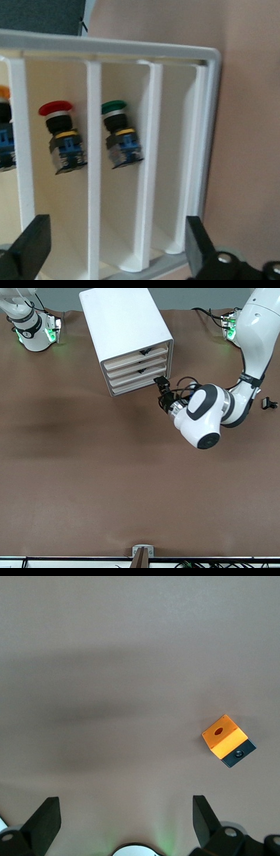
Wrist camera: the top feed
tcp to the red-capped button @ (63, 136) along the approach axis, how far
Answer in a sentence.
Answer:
Looking down the gripper's axis, the fingertips are behind the red-capped button @ (63, 136) by 129mm.
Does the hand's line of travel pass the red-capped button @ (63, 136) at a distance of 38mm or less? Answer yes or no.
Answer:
no
